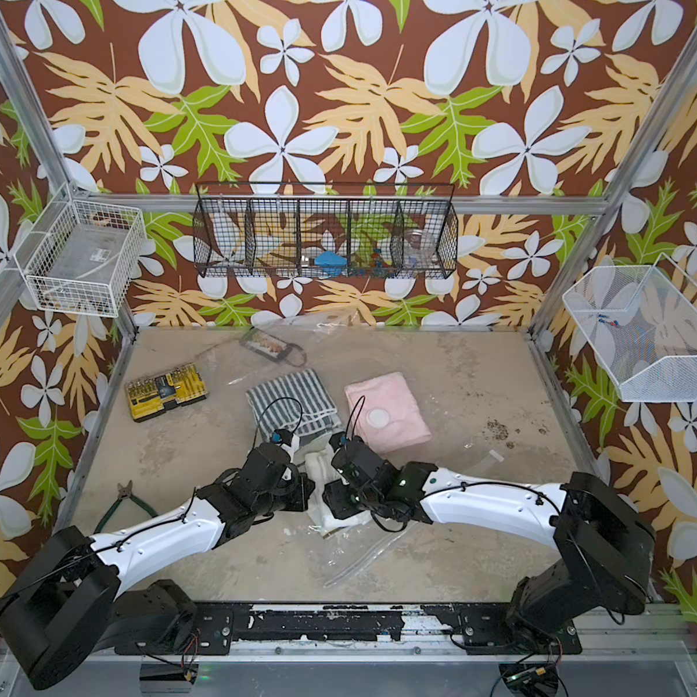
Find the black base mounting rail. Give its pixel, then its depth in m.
(283, 629), 0.765 m
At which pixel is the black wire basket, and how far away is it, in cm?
(280, 230), 100.0 cm
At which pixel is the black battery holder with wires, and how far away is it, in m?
(263, 343), 1.174 m
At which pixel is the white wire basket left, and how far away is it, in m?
(82, 257), 0.876 m
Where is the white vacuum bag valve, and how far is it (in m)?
(377, 417), 1.002 m
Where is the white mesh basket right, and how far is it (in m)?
(660, 337), 0.819 m
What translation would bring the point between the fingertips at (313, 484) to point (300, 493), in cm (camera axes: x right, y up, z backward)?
-2.4, 1.2, 10.5
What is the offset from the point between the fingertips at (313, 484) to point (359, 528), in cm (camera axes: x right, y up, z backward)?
9.3, -9.6, -1.9
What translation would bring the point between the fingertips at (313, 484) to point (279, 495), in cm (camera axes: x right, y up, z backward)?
-6.0, 1.7, 13.4
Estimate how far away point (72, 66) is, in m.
0.763
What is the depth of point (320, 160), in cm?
89.3
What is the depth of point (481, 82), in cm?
78.7
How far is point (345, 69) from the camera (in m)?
0.763
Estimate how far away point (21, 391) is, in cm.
80.3
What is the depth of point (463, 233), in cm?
103.1
